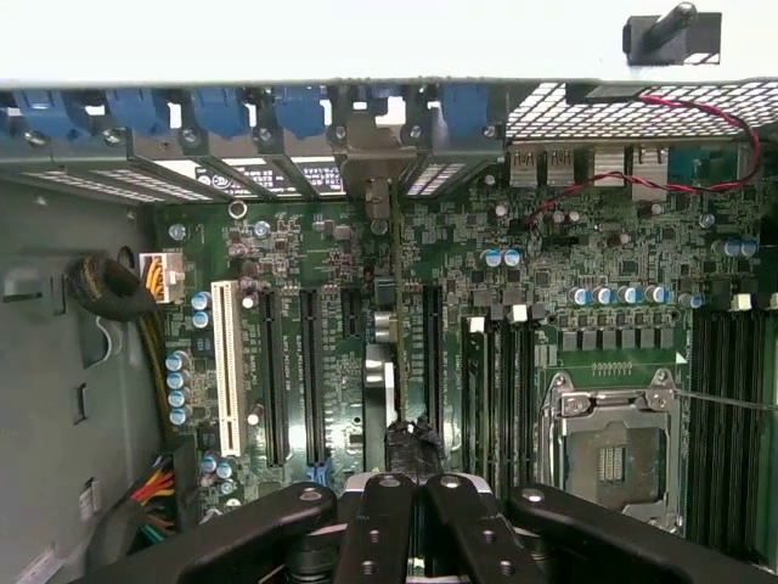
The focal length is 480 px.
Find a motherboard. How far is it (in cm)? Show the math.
Pixel: (547, 343)
Edge pixels: (166, 330), (763, 356)
Span in the image = √((763 − 166)² + (356 − 330)²) = 598 px
Actual span ≈ 31.2 cm
Depth = focal length × actual span / span in the image = 480 × 31.2 / 598 = 25.0 cm
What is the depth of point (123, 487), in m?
0.211
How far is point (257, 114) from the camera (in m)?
0.127
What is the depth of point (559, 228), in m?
0.242
